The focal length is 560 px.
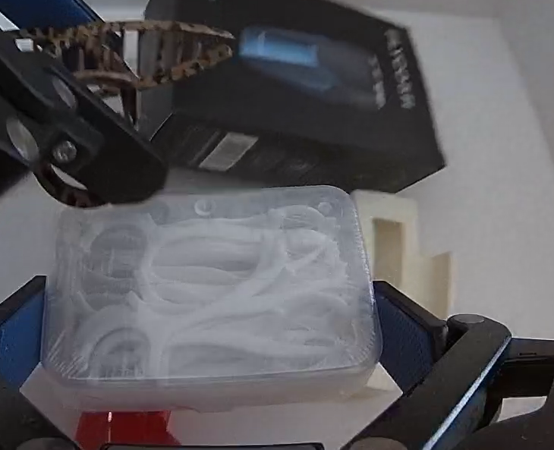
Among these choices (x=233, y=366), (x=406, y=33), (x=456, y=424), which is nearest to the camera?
(x=456, y=424)

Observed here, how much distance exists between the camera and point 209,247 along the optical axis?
0.123 metres

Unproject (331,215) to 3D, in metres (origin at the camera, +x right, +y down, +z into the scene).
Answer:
(0.013, -0.002, 0.130)

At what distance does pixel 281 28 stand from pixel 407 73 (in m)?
0.059

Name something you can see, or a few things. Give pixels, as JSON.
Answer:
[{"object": "clip", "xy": [137, 61]}]

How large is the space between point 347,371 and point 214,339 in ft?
0.091

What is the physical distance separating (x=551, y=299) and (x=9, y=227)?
0.811ft

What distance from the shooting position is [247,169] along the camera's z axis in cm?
19.8

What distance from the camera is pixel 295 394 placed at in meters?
0.118

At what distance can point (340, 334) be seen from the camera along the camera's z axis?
11.6 centimetres

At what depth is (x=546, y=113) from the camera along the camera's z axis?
294 millimetres

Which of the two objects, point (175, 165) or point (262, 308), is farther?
point (175, 165)

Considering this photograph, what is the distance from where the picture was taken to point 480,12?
0.312m

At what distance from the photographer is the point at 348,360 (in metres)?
0.113

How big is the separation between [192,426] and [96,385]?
92mm

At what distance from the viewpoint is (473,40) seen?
1.005 feet

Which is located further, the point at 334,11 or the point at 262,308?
the point at 334,11

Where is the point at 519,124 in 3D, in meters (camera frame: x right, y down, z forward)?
(0.135, -0.051, 0.288)
